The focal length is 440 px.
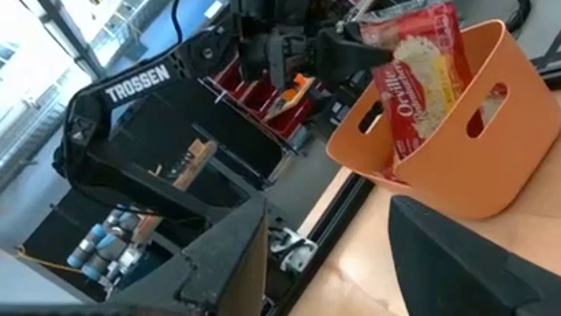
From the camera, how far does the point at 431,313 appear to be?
3.25 inches

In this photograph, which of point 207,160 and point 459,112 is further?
point 207,160

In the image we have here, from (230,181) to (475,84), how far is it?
267.6 centimetres

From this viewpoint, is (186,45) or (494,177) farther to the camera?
(186,45)

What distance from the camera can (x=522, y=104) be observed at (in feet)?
1.32

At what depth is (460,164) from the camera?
39.8 centimetres

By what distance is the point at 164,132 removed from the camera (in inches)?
163.27

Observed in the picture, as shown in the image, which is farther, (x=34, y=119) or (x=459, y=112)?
(x=34, y=119)

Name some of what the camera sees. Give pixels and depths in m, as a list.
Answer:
- held packet (426, 62): 0.446 m
- tub (461, 149): 0.393 m

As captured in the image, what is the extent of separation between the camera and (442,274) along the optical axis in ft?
0.25

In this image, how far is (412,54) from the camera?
45.1 cm

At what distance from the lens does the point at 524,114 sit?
1.327 ft

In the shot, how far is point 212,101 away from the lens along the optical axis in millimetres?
4257

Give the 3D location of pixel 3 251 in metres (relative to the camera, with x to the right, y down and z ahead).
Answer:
(-2.753, 0.922, 4.426)

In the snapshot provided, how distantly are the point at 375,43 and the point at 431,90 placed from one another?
78 mm

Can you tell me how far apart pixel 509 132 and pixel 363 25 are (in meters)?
0.19

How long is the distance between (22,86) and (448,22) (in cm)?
444.3

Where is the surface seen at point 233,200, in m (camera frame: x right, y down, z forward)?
(-0.342, 0.306, 3.241)
